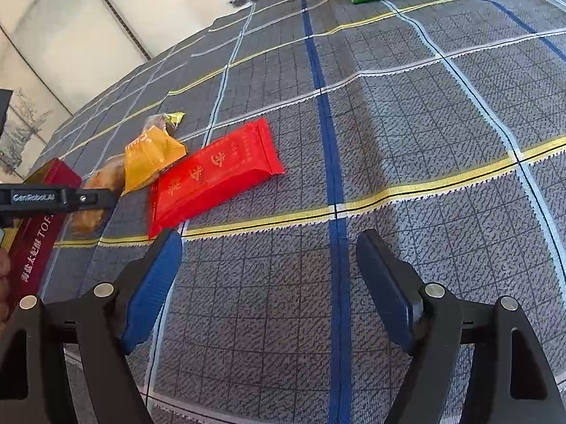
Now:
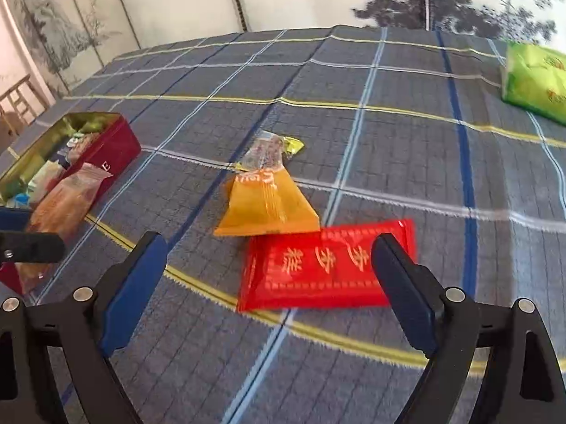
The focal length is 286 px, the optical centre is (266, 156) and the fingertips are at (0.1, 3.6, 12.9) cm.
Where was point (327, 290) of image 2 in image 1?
[198, 192]
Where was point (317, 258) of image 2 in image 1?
[191, 175]
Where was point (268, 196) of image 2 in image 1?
[147, 149]
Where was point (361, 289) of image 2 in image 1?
[222, 178]
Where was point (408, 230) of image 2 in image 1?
[261, 126]
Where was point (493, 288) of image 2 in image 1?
[354, 133]
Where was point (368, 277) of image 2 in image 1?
[226, 169]
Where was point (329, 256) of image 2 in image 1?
[198, 169]
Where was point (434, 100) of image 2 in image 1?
[289, 33]
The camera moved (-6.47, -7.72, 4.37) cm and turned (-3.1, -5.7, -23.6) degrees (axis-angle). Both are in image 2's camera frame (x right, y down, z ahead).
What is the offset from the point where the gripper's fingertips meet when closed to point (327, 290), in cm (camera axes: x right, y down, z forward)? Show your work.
Match in image 1: (198, 192)
Lens distortion: too large to triangulate
Estimated depth ≈ 14.3 cm
Right of the camera ≈ 3.4 cm
Down from the camera ≈ 7.4 cm
From the fingertips = (right, down, depth) - fingertips = (3.4, 7.4, 14.3) - (0.1, 3.6, 12.9) = (3.3, 3.8, 1.4) cm
Between the fingers? no
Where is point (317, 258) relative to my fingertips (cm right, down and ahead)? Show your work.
Match in image 1: (191, 175)
Lens distortion: small
With the camera's turn undone = (191, 175) rotated by (3.1, 5.7, 23.6) degrees = (222, 134)
Parallax in y = 134 - 258 = -124 px
Pixels from centre = 134 - 156 = -22 px
Depth = (focal length · move down - pixels from centre · move ahead) / parallax = (286 · (-7.72) - (-22) · 4.37) / (-124) = (-2207.92 - (-96.14)) / (-124) = -2111.78 / (-124) = 17.0 cm
Right of the camera ≈ 3.2 cm
Down from the camera ≈ 6.5 cm
From the fingertips = (right, down, depth) - fingertips = (3.2, 6.5, 17.0) - (0.1, 3.6, 12.9) = (3.1, 2.9, 4.1) cm
Between the fingers? no
